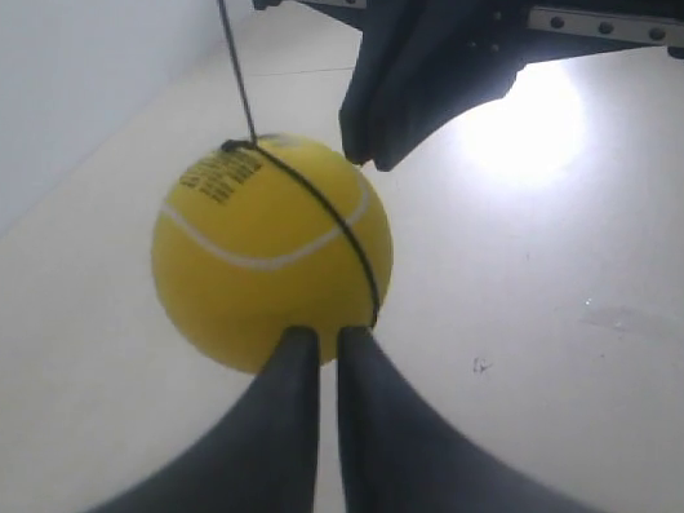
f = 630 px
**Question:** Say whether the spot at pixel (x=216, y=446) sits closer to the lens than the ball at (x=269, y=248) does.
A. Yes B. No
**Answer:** A.

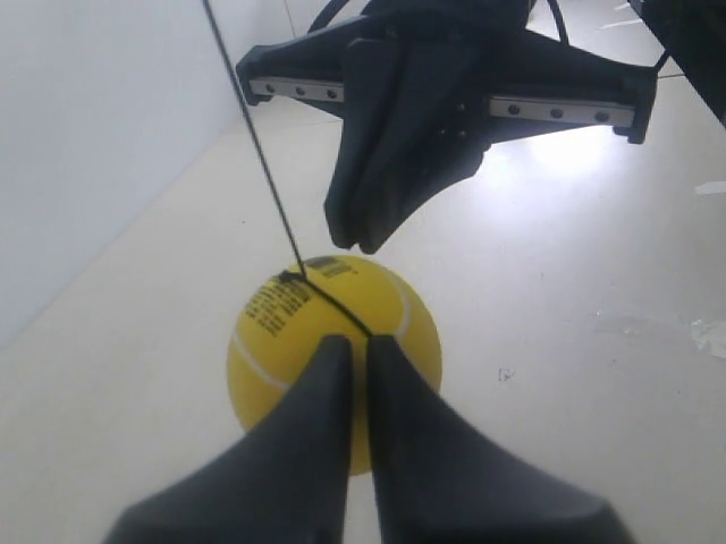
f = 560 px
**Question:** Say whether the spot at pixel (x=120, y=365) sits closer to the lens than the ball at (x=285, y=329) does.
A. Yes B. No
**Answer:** B.

